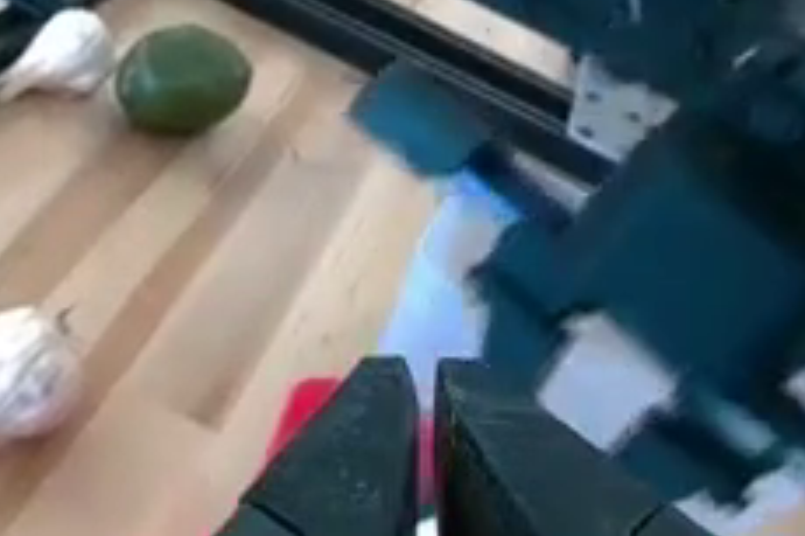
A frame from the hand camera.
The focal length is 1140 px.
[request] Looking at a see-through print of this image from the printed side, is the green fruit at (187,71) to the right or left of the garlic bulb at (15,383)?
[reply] right
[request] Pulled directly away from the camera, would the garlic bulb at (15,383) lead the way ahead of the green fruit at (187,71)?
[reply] no
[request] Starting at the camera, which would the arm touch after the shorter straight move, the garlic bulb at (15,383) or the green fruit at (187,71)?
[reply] the garlic bulb
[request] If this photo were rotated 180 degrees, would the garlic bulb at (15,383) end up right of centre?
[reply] yes
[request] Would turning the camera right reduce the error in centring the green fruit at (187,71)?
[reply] no
